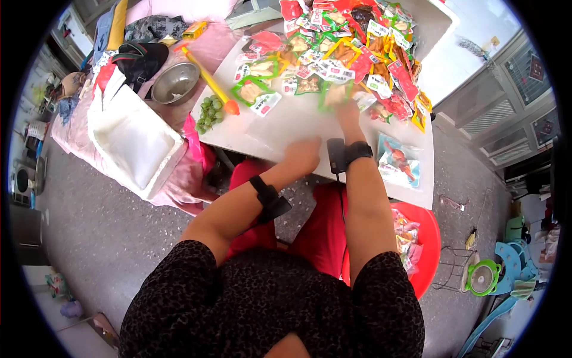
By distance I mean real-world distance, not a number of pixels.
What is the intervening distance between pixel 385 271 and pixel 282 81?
1.719 feet

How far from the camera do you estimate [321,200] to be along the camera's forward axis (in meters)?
0.49

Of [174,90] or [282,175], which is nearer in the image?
[282,175]

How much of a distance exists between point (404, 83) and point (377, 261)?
537 millimetres

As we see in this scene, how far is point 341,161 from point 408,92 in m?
0.39

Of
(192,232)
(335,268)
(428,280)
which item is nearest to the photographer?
(192,232)

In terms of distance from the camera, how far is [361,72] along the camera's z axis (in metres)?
0.45

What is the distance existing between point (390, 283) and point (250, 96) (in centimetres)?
51.9

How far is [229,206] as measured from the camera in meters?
0.29

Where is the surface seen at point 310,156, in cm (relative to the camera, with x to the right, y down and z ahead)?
(5.1, -4.9, 39.5)

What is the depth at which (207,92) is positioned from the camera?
0.46m

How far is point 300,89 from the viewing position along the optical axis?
478 mm

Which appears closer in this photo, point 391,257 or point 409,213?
point 391,257

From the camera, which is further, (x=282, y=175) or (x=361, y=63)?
(x=361, y=63)

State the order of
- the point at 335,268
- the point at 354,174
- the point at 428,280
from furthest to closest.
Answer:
the point at 428,280 → the point at 335,268 → the point at 354,174

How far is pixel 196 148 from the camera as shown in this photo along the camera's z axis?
0.44m

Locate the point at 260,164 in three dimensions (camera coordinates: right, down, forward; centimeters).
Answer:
(-7.0, -3.9, 49.0)

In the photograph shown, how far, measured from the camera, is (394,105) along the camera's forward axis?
45.7 cm

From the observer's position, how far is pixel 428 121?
51.9 centimetres

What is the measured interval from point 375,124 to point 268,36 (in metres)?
0.45

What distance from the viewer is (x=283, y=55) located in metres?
0.48

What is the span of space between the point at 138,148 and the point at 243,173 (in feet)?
1.08

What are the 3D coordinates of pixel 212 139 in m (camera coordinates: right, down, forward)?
(-0.191, -0.103, 0.440)
